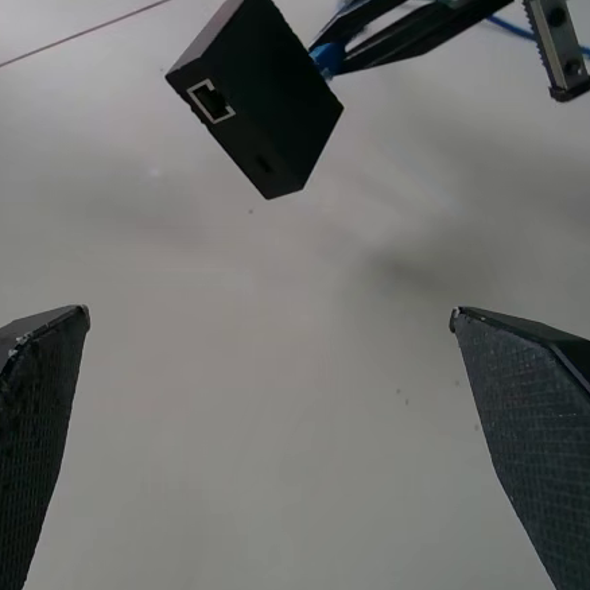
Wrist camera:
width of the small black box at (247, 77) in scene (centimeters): 5.2
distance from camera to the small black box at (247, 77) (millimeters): 153
